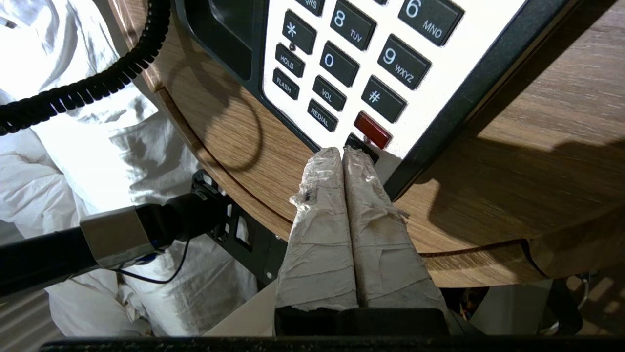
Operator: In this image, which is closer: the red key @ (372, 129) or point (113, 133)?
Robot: red key @ (372, 129)
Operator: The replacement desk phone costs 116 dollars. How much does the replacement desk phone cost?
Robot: The replacement desk phone costs 116 dollars.
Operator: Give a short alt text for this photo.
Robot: A gripper with worn, taped fingers reaches toward the keypad of a telephone on a wooden surface beside white bedding.
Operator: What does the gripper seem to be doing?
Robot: Pressing a button on a phone
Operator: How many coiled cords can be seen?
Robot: One coiled cord
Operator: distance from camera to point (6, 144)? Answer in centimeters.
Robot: 102.6
